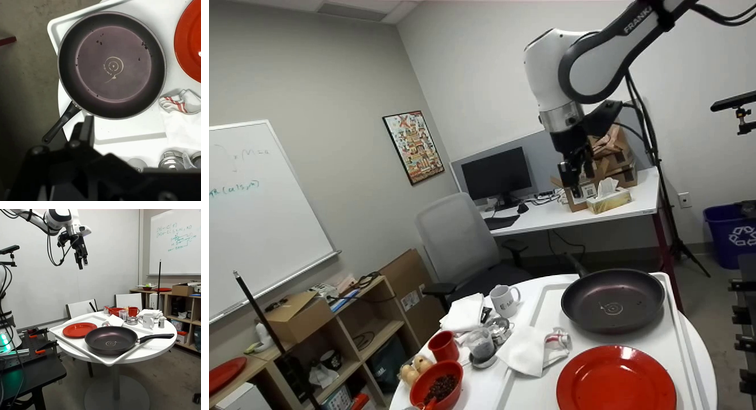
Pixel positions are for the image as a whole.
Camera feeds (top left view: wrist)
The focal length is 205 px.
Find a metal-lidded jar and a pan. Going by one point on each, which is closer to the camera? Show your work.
Metal-lidded jar: pixel (172, 160), depth: about 71.4 cm
Pan: pixel (113, 81), depth: about 64.7 cm
Comparison: 64.7 < 71.4
Closer: pan
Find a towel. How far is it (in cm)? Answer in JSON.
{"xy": [190, 123], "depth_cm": 62.8}
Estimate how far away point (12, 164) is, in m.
2.070
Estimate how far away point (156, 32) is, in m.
0.557
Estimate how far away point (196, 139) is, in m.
0.651
